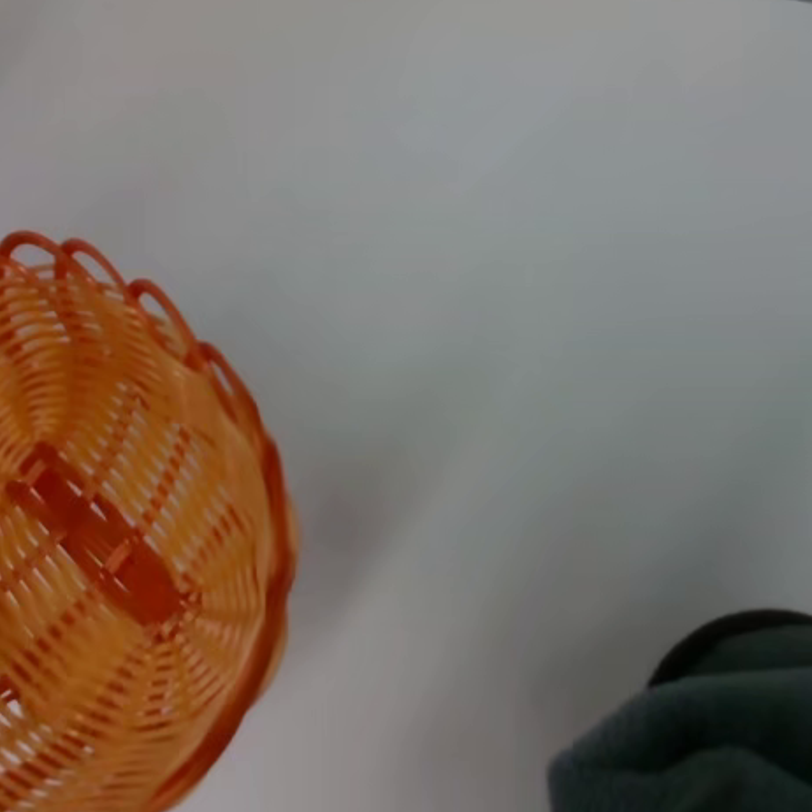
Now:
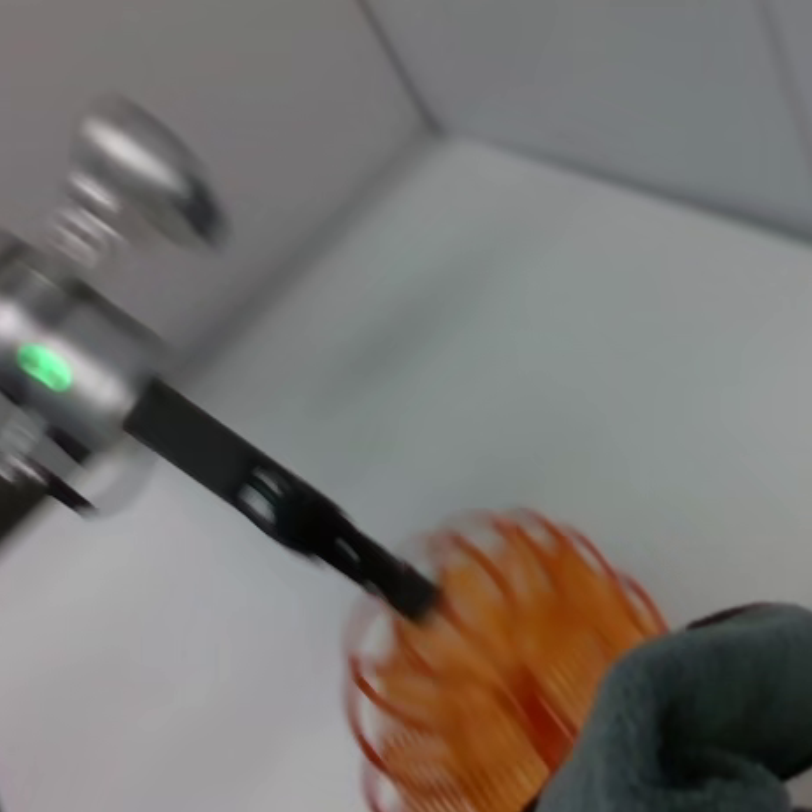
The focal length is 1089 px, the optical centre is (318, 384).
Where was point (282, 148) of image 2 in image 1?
out of view
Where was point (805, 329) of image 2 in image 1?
[404, 12]
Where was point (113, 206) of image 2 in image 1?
out of view
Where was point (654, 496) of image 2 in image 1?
[260, 231]
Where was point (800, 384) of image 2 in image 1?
[405, 74]
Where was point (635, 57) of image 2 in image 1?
out of view
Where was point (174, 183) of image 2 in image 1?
out of view
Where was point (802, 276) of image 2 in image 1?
out of view
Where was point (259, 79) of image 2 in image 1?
out of view
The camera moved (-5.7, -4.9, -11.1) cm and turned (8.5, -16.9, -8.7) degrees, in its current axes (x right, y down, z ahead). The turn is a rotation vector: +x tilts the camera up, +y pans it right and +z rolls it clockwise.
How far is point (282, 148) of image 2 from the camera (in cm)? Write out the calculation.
Match in image 1: out of view, so can't triangulate
Estimated depth ≈ 85.8 cm
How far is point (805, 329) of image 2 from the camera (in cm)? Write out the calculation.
Match in image 1: (404, 12)
Lens distortion: small
Corrected for the turn = (404, 12) rotated by (-8.5, 16.9, 8.7) degrees = (781, 207)
Disparity in y = 207 − 329 = -122 px
Pixels from centre = 207 − 384 = -177 px
Depth = (focal length × move down − pixels from centre × move ahead) / disparity = (1089 × (-4.9) − (-177) × (-11.1)) / (-122) = (-5336.1 − 1964.7) / (-122) = -7300.8 / (-122) = 59.8 cm
